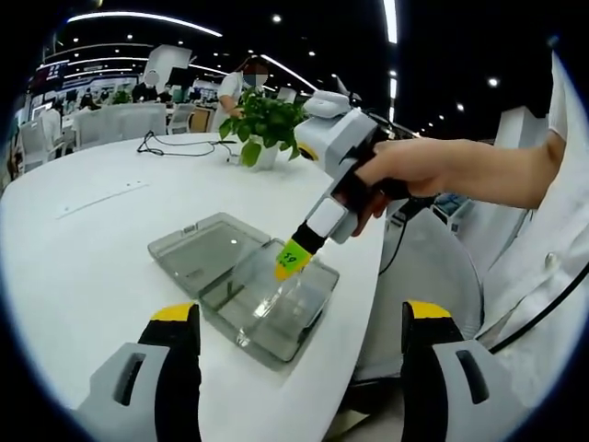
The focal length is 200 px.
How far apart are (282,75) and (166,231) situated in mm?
5904

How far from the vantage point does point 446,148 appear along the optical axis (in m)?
0.132

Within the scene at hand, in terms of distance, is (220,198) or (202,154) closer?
(220,198)

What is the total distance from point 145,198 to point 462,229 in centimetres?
277.3

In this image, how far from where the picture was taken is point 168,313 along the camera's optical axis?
72 mm

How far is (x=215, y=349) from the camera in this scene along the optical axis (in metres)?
0.164

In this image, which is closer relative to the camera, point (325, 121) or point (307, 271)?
point (325, 121)

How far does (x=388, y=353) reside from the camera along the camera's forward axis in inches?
7.50

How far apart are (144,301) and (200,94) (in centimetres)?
555.1

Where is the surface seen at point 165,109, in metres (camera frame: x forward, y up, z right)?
(0.821, 0.671, -0.807)

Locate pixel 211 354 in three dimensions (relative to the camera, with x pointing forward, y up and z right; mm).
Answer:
(157, -145, -94)

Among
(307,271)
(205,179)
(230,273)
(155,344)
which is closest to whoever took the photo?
(155,344)

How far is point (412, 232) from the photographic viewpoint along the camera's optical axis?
17.09 inches

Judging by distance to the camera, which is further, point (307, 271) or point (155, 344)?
point (307, 271)

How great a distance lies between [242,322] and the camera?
20.6cm

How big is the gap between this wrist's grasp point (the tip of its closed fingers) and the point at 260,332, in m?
0.126

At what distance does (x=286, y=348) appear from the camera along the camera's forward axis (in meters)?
0.194

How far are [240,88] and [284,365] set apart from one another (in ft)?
5.772

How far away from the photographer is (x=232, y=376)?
0.144m

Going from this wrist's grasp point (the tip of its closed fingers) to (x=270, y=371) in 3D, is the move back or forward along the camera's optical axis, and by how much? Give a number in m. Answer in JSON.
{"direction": "forward", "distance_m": 0.047}

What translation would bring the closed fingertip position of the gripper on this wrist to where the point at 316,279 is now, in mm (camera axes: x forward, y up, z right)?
(171, -32, 23)

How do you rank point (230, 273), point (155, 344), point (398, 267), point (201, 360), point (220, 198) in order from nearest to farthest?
point (155, 344)
point (201, 360)
point (230, 273)
point (398, 267)
point (220, 198)

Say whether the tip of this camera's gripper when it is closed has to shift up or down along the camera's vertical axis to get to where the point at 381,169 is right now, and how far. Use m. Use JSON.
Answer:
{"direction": "up", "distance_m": 0.101}

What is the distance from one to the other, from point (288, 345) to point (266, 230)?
24.1cm

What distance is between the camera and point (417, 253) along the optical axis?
0.357 meters

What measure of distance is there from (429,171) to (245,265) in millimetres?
242

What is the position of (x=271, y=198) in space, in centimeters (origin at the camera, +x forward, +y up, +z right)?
(52.9, 6.0, -7.6)
